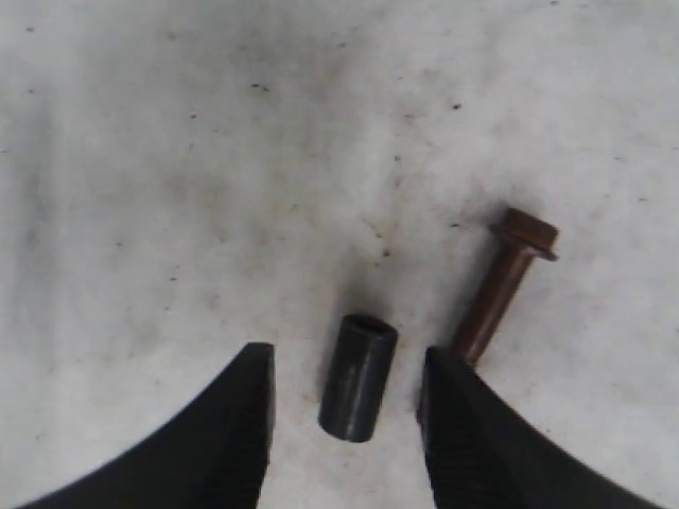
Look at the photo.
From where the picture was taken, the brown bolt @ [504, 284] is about 15.6 cm away.
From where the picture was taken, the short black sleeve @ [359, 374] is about 15.6 cm away.
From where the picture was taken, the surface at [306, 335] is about 17.1 cm away.
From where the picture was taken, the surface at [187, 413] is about 8.4 cm away.
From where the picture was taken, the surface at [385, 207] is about 16.5 cm away.
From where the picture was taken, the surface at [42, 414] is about 17.7 cm away.
